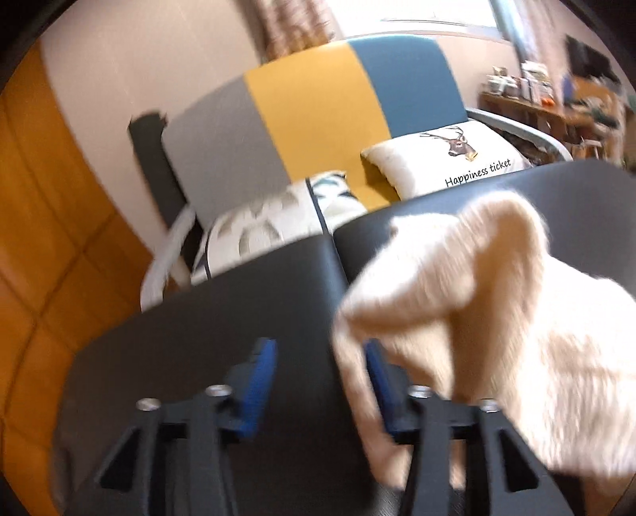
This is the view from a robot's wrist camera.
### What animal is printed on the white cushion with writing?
It has a deer's head with antlers printed on it.

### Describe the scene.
A two-fingered gripper with blue-tipped fingers is held over a black padded surface with a fuzzy cream cloth item on it. Behind it is a seat with a grey, yellow and blue back and two cushions. A cluttered wooden desk stands near a window in the background.

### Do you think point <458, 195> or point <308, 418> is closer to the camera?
Point <308, 418>

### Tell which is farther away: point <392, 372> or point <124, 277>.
Point <124, 277>

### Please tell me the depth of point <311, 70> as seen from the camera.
~577mm

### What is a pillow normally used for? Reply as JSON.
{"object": "pillow", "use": "supporting the head or back while resting"}

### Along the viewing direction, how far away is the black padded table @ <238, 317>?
~279mm

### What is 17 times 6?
17 times 6 is 102.

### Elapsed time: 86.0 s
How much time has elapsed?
86.0 seconds

